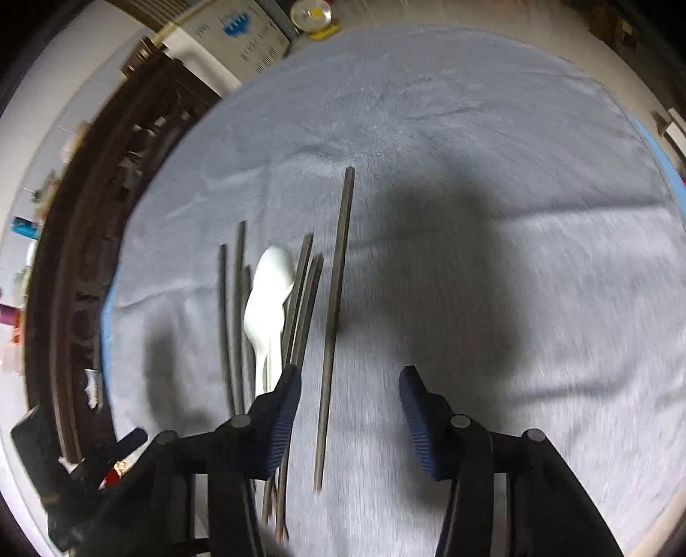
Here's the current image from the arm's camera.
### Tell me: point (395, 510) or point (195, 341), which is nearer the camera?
point (395, 510)

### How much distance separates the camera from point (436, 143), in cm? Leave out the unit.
17.0

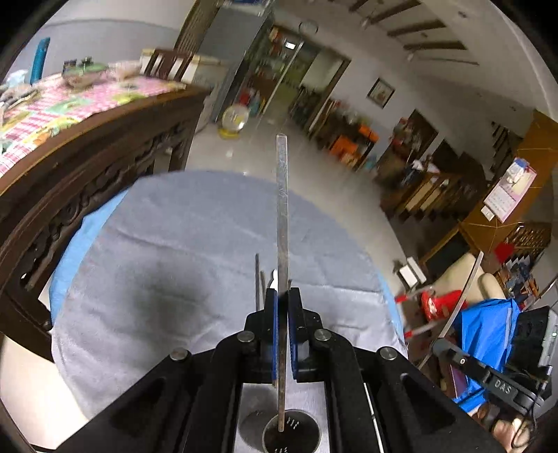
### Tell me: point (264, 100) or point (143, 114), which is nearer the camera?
point (143, 114)

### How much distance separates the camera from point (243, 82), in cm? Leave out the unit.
272.4

